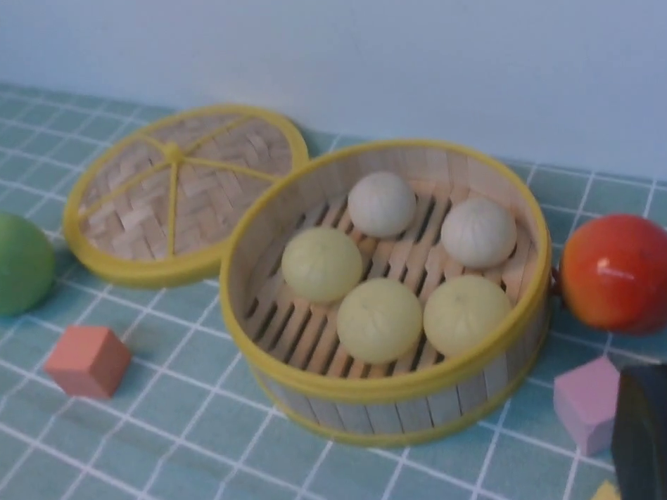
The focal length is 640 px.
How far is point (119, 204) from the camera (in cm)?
54.6
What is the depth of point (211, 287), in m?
0.508
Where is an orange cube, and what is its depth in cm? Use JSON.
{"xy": [89, 360], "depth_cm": 43.4}
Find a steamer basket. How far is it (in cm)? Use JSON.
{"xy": [399, 404], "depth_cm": 36.6}
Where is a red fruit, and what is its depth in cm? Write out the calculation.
Location: (624, 272)
Opposite edges: (613, 331), (634, 215)
Span in pixels = √((634 - 613)² + (331 - 215)²) = 118 px
True span ≈ 7.3 cm
Depth = focal length · true span / span in pixels = 640 · 7.3 / 118 = 39.6 cm
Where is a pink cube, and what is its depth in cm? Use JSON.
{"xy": [587, 386], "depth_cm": 37.0}
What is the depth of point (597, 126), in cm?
50.4
